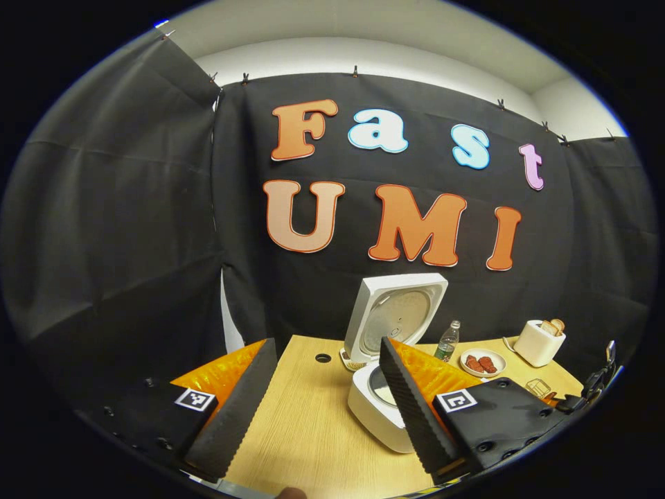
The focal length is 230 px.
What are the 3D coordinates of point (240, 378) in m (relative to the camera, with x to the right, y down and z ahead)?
(-0.048, 0.076, 0.090)

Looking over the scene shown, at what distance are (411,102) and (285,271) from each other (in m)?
0.967

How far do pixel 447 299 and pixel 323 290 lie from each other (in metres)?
0.504

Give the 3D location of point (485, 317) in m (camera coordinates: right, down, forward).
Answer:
(0.681, 0.335, 0.769)

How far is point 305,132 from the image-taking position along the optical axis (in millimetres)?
745

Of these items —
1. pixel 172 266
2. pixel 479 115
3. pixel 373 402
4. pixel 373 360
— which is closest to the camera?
pixel 373 402

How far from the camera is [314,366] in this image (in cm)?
62.2

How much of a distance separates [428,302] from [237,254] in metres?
0.778

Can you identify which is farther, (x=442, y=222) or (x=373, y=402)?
(x=442, y=222)

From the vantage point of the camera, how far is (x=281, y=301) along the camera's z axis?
0.930 meters

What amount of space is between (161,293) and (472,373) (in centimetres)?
102.3

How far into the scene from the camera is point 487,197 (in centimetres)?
70.2

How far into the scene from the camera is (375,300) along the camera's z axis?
0.370 meters

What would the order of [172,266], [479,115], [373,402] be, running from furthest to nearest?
1. [479,115]
2. [172,266]
3. [373,402]

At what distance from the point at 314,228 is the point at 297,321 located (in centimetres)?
48.1

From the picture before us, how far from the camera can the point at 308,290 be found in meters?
0.875

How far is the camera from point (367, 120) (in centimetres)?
71.3

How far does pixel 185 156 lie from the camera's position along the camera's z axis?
607 millimetres

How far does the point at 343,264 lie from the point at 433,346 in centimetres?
54.2

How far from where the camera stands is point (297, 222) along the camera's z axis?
815 millimetres

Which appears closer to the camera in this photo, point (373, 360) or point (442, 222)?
point (373, 360)

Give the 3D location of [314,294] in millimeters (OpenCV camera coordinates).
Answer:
(-71, 204, 873)

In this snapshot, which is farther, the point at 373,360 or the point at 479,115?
the point at 479,115
